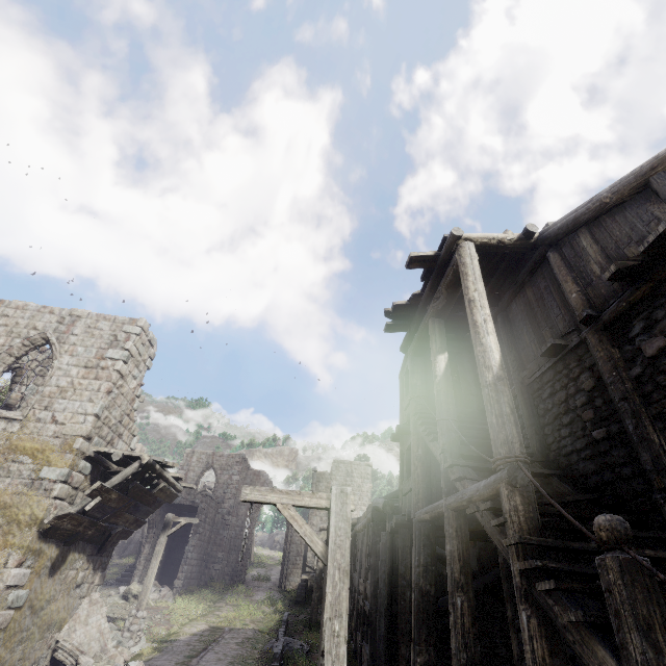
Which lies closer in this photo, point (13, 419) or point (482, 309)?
point (482, 309)

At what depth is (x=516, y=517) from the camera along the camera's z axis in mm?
4352

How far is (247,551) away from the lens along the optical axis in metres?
29.4

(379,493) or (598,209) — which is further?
(379,493)

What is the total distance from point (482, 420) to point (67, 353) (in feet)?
46.9

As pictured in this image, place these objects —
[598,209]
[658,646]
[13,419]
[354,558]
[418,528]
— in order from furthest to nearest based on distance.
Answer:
[354,558]
[13,419]
[418,528]
[598,209]
[658,646]

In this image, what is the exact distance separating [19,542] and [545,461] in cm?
1336

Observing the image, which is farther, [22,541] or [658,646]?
[22,541]

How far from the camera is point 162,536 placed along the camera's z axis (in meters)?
15.3

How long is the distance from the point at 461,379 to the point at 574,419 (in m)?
4.56

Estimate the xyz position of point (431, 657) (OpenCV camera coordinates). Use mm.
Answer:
(2053, 6768, 6953)

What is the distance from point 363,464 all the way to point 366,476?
3.75 feet

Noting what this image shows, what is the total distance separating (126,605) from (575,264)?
27.1m

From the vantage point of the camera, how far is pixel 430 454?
940cm

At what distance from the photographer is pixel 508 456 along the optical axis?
475cm

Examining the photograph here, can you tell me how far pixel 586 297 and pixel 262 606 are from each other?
25.6m

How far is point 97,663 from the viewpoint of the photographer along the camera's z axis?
35.3 feet

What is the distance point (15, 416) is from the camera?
34.9 feet

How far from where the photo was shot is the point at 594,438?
5.94 metres

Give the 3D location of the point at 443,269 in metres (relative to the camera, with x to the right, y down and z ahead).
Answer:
(2.87, -1.66, 8.62)

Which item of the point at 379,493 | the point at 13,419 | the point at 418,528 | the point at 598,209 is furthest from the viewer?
the point at 379,493

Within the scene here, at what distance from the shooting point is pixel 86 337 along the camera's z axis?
12641 millimetres

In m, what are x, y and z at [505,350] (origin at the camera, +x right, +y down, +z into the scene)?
(4.74, 0.47, 9.16)
